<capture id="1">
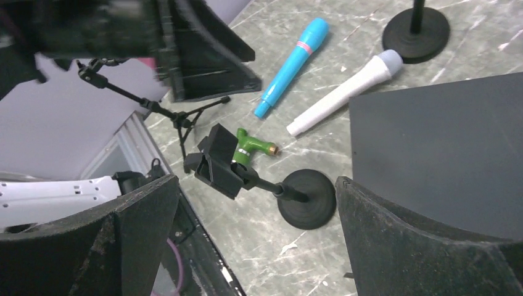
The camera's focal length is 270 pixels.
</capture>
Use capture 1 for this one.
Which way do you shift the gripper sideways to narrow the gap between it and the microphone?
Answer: right
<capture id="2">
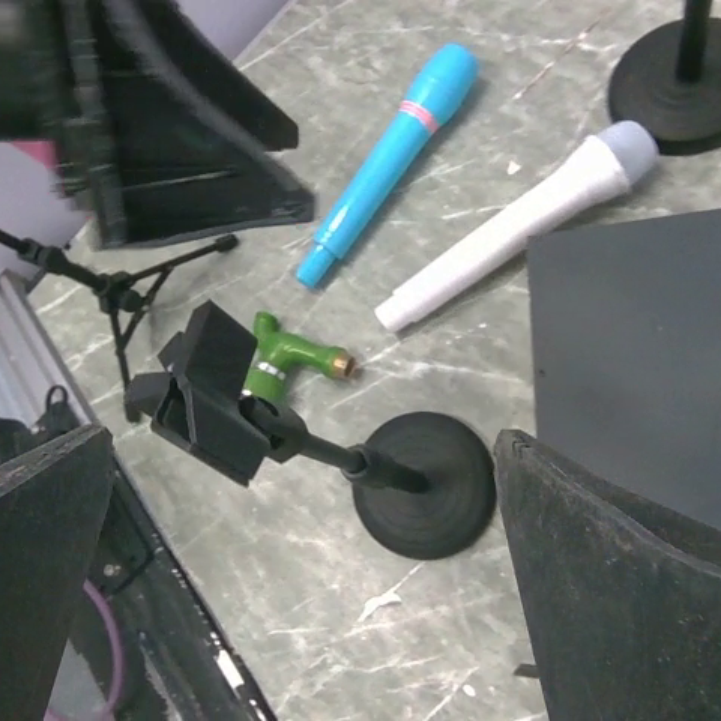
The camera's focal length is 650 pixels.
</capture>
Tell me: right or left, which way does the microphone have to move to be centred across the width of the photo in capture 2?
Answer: left
